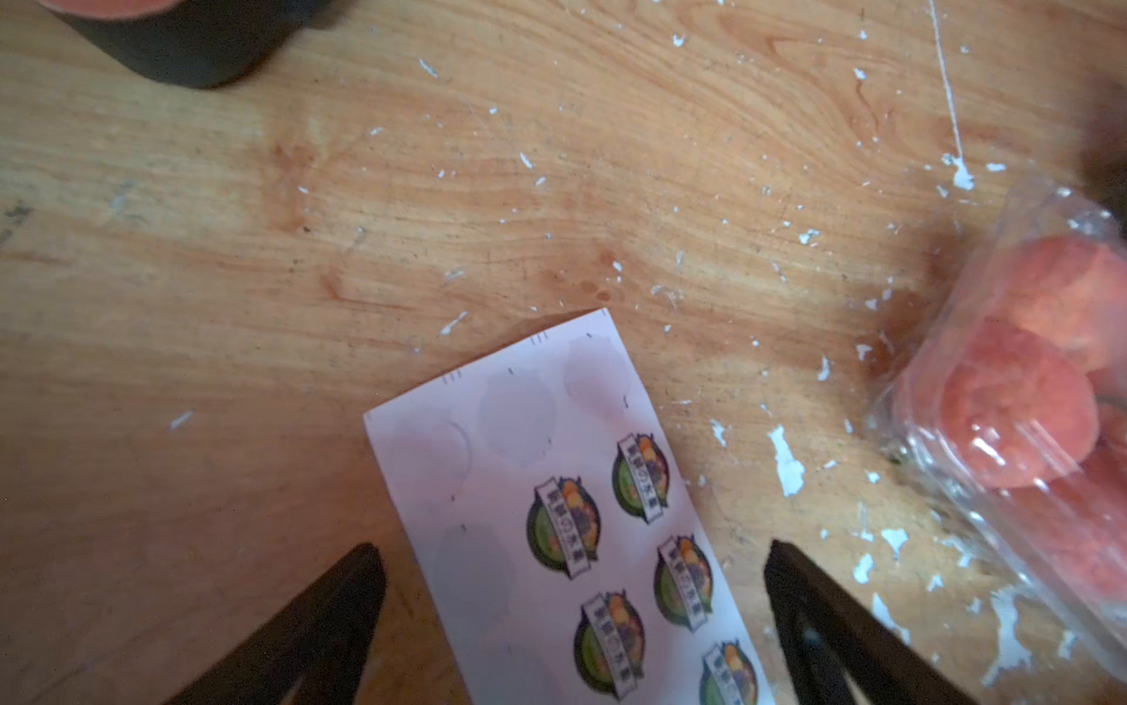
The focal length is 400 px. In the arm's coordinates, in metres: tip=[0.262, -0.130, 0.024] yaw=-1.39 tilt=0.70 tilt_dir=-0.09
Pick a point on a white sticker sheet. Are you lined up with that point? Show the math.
White sticker sheet: at (536, 465)
Spot straight below the gripper: (561, 549)
Offset right in the image ≈ -0.007 m
Offset up in the image ≈ 0.021 m
Image right, in the arm's axes = (cos(yaw), sin(yaw)) = (cos(-1.39), sin(-1.39)) = (0.180, -0.984)
Image up, in the arm's axes = (-sin(yaw), cos(yaw)) = (0.984, 0.180)
Move = offset right · image right + offset up · image up = -0.007 · (0.180, -0.984) + 0.021 · (0.984, 0.180) = (0.019, 0.011) m
Goal = tip + move = (0.262, -0.130) + (0.019, 0.011) = (0.281, -0.119) m
Distance to move = √(0.019² + 0.011²) = 0.022 m
Lined up (within 0.02 m)? 0.022 ≥ 0.02, so no
